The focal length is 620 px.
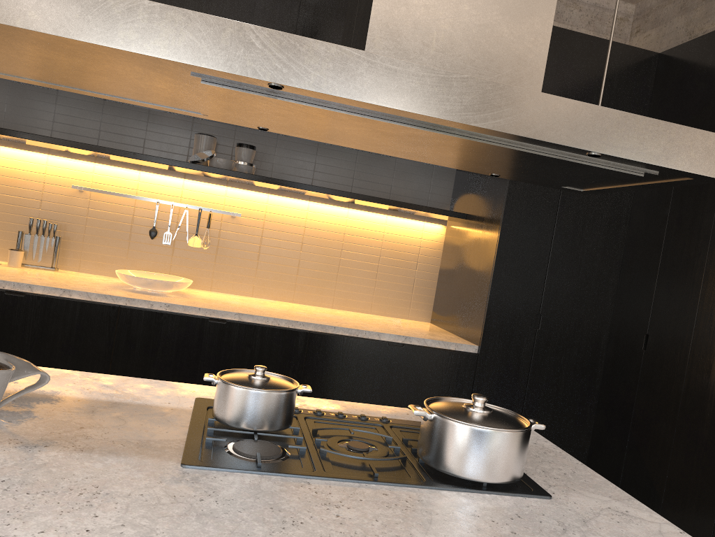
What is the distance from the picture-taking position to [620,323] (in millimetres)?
4010

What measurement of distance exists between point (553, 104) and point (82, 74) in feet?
3.20

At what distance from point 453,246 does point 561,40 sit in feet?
5.21

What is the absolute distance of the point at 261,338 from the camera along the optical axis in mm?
3653

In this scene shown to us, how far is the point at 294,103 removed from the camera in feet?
3.95

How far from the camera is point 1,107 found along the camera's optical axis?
422 centimetres

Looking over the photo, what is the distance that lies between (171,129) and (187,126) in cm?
11

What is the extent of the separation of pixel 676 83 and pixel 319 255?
265 centimetres

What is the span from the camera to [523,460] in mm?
1413

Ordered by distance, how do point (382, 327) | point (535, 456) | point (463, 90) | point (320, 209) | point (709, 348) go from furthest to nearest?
point (320, 209) > point (382, 327) > point (709, 348) > point (535, 456) > point (463, 90)

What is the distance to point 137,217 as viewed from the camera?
175 inches

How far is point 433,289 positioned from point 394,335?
1160 mm

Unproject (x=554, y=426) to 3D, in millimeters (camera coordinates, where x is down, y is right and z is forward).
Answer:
(1039, 1296, 4069)

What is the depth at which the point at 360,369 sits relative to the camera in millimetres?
3784

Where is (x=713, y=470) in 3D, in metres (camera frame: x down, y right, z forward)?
(1.01, 1.79, 3.11)

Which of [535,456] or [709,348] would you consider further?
[709,348]

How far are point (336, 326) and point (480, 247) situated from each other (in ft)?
3.75

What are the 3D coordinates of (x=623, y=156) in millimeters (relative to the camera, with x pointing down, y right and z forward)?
(-224, 534, 1244)

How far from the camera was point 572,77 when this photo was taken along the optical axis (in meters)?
3.94

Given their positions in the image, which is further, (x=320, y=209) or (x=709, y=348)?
(x=320, y=209)

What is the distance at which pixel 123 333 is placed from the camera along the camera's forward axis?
3.50 meters

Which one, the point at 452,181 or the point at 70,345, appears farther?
the point at 452,181

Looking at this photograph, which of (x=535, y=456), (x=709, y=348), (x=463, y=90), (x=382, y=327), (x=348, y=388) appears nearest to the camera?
(x=463, y=90)
